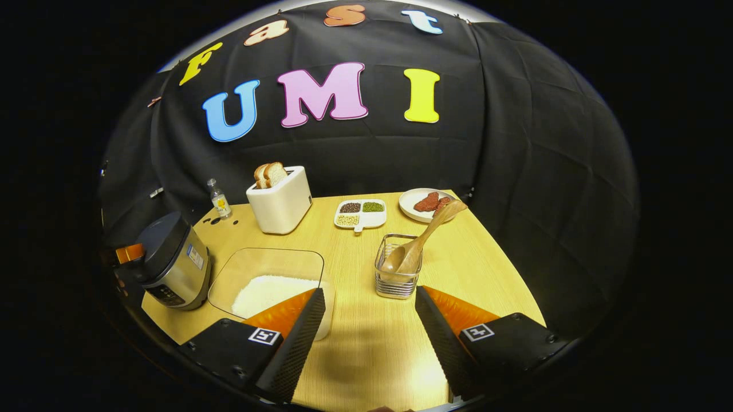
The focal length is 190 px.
How far away does the spot at pixel (340, 124) sit from the point where this was shot? Roughly is fine. Reply in plain English.
I'd estimate 26 in.
What's the depth to the chopstick holder at (397, 274)? Roughly is fine. Reply in plain English.
Looks like 10 in.
Hey, which is nearer the camera, the spot at pixel (481, 106) or the spot at pixel (375, 317)? Reply in plain English.
The spot at pixel (375, 317), by the look of it.
What's the distance from my viewpoint to the wooden spoon at (421, 237)? Roughly is fine. Reply in plain English.
Depth: 11 in.
